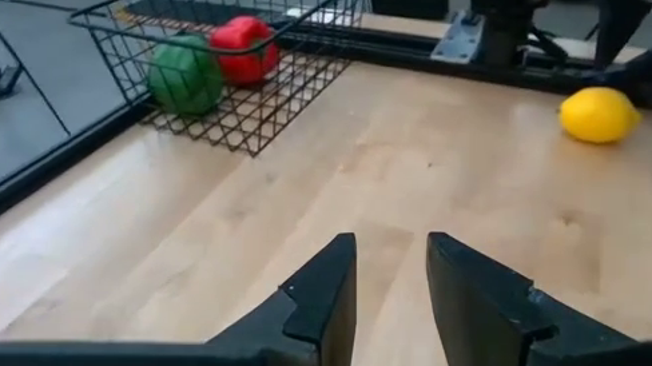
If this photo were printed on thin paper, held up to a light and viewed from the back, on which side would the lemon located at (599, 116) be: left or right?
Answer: left
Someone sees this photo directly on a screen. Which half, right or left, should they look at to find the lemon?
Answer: right
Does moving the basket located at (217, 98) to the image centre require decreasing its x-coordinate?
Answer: no
